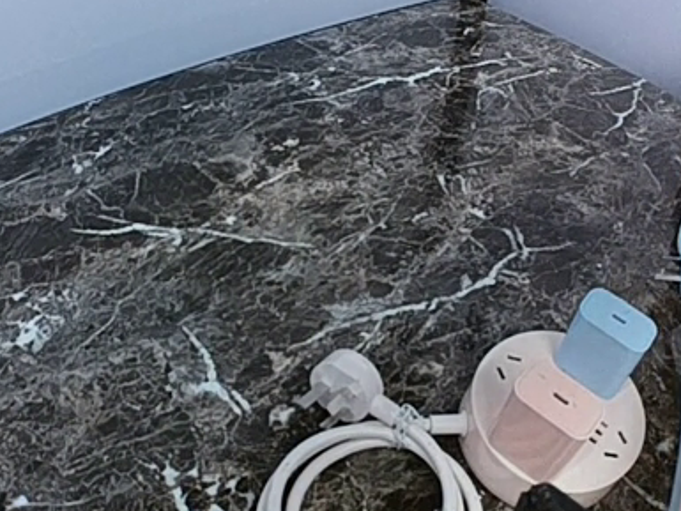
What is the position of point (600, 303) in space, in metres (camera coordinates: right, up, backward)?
(0.134, -0.026, -0.295)

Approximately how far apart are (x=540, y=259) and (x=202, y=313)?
23.6cm

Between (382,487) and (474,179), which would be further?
(474,179)

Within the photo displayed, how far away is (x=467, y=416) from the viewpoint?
30.1 cm

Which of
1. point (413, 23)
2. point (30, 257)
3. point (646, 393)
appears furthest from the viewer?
point (413, 23)

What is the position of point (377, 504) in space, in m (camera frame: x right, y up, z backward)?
(0.021, -0.122, -0.283)

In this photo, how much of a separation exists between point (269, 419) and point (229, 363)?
44 millimetres

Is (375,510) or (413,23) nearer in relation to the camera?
(375,510)

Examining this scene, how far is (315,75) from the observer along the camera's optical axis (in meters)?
0.590

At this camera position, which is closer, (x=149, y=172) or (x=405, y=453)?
(x=405, y=453)

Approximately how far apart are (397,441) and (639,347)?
129 millimetres

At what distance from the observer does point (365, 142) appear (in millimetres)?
506

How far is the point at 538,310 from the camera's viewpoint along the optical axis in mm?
386

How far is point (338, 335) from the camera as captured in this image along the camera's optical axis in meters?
0.359

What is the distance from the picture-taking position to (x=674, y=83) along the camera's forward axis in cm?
70.4

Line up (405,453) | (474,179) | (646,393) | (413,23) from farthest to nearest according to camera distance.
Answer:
(413,23)
(474,179)
(646,393)
(405,453)

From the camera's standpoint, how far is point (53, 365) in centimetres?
31.9

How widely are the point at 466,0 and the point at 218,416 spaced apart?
0.699m

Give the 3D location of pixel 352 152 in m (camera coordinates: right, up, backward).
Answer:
(0.011, 0.084, -0.494)

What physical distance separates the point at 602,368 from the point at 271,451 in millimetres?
175

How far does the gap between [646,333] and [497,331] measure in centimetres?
10.6

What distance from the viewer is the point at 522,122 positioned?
555 millimetres

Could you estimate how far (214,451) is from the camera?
295mm
